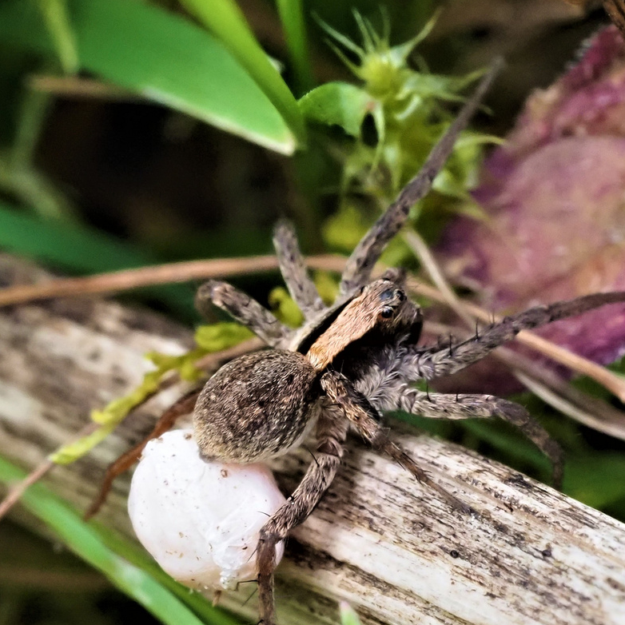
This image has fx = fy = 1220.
If you measured straight from the white egg sac at (200, 512) to the wolf spider at (348, 373) with a ruler, what would you get?
Close to 0.7 cm.
